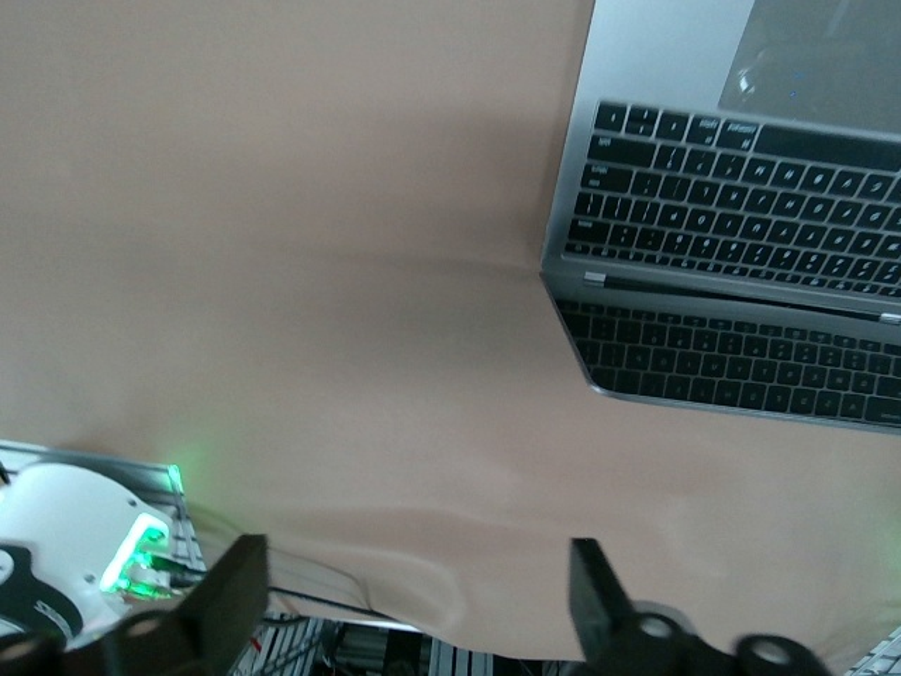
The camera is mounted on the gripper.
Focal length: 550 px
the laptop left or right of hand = right
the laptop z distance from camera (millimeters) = 379
